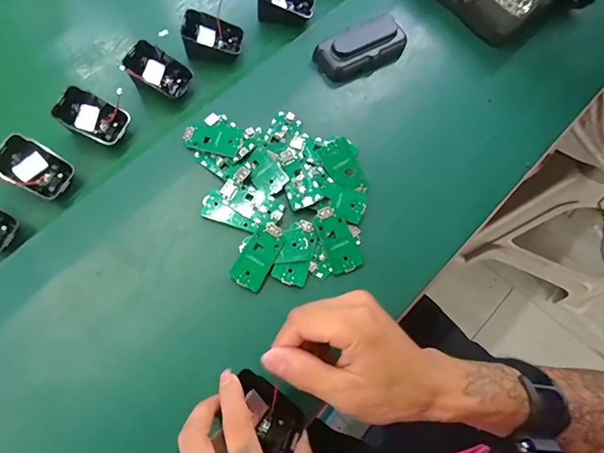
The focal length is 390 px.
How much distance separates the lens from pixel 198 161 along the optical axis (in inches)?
15.71

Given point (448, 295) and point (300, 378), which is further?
point (448, 295)

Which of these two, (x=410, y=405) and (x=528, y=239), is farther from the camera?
(x=528, y=239)

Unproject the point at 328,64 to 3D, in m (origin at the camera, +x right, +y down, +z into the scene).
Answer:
(0.028, -0.185, 0.447)

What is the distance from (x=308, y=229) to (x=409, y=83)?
8.67 inches

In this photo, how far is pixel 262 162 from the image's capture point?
39.9cm

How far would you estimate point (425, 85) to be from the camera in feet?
1.538

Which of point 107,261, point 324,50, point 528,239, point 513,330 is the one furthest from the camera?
point 528,239

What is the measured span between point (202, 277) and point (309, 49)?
11.78 inches

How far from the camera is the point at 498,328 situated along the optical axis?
1.115 metres

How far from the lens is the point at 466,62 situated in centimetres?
49.7

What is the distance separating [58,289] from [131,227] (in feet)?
0.282

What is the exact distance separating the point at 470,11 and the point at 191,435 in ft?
1.782

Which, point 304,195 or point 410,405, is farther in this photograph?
point 304,195

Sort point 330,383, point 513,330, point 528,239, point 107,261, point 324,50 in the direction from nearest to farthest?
point 330,383
point 107,261
point 324,50
point 513,330
point 528,239

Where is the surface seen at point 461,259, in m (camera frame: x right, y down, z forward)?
(0.446, 0.094, 1.179)

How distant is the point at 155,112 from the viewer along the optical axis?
43.5 centimetres

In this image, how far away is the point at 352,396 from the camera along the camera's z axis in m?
0.252

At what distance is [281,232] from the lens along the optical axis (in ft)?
1.228

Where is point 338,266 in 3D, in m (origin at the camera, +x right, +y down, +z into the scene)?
(0.032, 0.038, 0.381)

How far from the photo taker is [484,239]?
3.462 ft

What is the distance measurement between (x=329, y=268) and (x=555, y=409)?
19.6cm

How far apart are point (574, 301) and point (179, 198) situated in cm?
120.5
